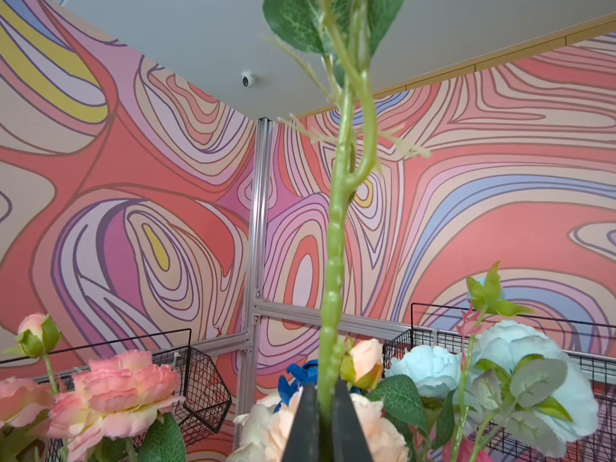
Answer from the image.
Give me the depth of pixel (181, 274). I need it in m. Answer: 0.65 m.
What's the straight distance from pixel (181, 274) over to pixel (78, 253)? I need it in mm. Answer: 187 mm.
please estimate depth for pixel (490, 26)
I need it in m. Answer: 0.51 m.
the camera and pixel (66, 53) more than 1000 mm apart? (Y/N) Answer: N.
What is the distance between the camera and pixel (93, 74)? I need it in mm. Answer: 526 mm.
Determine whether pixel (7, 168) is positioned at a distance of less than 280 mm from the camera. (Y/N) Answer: N.
